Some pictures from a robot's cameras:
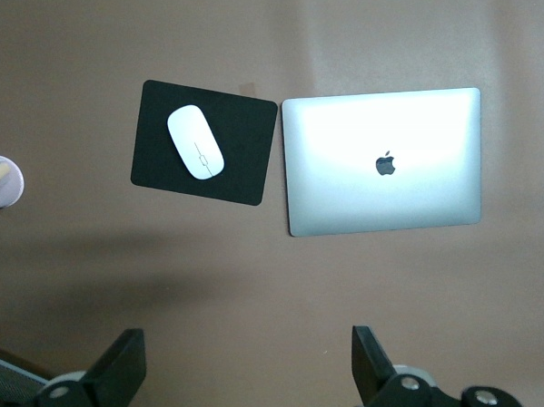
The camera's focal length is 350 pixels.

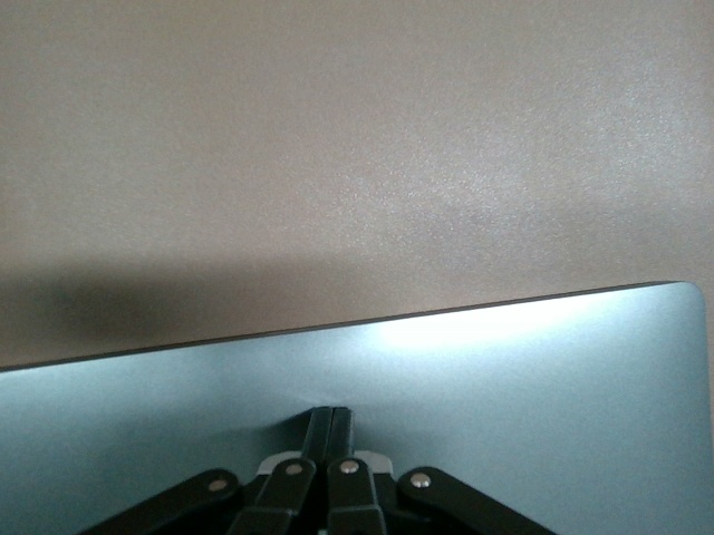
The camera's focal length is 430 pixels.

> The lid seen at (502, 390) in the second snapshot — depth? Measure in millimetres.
171 mm
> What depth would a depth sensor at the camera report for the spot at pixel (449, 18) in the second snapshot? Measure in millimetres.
165 mm
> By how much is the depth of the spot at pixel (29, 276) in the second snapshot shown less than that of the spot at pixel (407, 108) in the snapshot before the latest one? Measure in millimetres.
381 mm
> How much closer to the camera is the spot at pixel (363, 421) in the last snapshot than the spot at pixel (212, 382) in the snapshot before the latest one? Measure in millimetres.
420 mm
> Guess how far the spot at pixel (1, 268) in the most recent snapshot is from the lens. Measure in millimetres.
150 mm
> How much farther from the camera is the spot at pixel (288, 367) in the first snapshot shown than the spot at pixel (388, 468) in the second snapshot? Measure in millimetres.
432 mm
